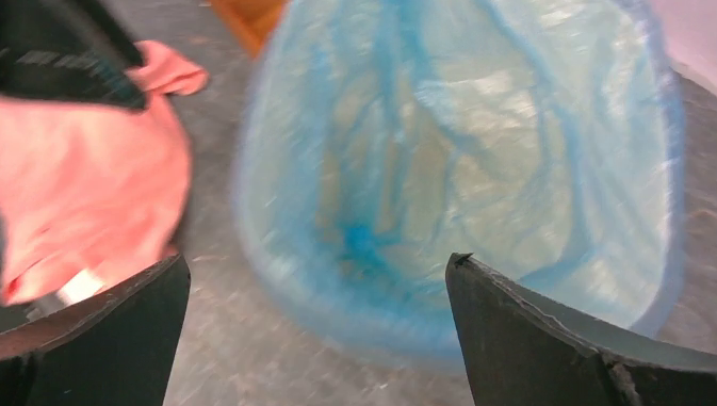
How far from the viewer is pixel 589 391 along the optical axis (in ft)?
0.243

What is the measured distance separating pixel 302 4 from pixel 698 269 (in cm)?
48.1

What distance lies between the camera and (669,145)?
0.783ft

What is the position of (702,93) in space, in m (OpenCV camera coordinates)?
(0.397, -0.127, 0.567)

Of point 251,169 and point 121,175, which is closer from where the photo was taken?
point 251,169

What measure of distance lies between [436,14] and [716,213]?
1.371 feet

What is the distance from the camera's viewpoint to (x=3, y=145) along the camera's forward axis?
472 millimetres

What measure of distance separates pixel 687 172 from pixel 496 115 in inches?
13.08

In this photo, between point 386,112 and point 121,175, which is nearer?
point 386,112

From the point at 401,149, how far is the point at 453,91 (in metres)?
0.066

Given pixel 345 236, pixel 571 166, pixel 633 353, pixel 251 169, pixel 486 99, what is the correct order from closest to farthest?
pixel 633 353
pixel 251 169
pixel 571 166
pixel 486 99
pixel 345 236

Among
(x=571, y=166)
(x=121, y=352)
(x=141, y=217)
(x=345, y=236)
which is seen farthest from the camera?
(x=141, y=217)

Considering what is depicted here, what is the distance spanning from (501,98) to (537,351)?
0.261 m

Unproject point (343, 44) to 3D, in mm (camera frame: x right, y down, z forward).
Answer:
(-10, -97, 284)

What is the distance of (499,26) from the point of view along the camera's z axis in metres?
0.292

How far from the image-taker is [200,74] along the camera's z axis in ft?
1.760

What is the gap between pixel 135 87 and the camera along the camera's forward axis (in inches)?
9.79

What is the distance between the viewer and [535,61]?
297mm

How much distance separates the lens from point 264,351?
1.459 feet

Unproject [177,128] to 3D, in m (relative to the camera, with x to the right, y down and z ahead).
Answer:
(-0.207, -0.085, 0.512)

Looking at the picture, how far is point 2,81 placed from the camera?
8.50 inches

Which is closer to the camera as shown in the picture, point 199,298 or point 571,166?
point 571,166

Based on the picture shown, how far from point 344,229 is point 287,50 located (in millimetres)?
182
